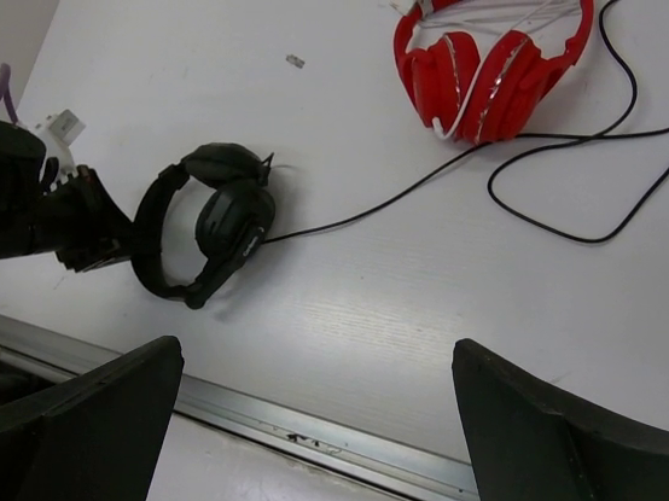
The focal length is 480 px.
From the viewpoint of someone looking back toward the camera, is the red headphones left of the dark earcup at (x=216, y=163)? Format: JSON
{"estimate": "yes"}
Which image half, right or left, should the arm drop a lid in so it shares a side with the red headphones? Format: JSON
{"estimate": "right"}
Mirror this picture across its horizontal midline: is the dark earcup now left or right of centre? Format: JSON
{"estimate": "left"}
